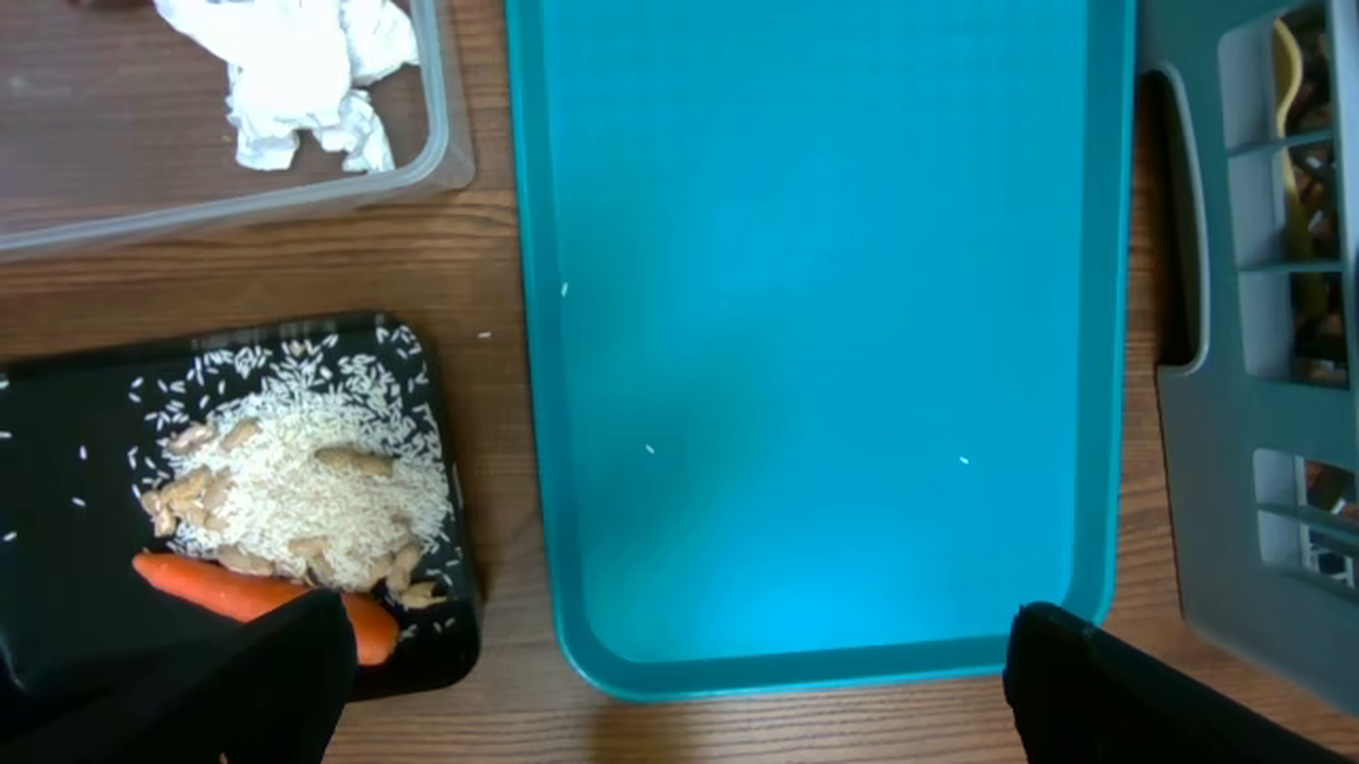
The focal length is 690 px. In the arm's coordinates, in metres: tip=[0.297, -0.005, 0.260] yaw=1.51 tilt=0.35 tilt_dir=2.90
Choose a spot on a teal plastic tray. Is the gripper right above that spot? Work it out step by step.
Teal plastic tray: pixel (822, 172)
Spot straight below the gripper: (647, 389)
Error right in the image ~ 0.087 m
Error up in the image ~ 0.111 m
Image right, in the arm's axes = (cos(yaw), sin(yaw)) = (cos(1.51), sin(1.51)) = (0.061, 0.998)
Image up, in the arm's axes = (-sin(yaw), cos(yaw)) = (-0.998, 0.061)
Move = error right * image right + error up * image up = 0.087 * (0.061, 0.998) + 0.111 * (-0.998, 0.061) = (-0.105, 0.094) m
Goal = tip + move = (0.297, -0.005) + (-0.105, 0.094) = (0.192, 0.089) m
Length of the move = sqrt((-0.105)**2 + 0.094**2) = 0.141 m
Lined up (within 0.02 m)? 0.141 >= 0.02, so no
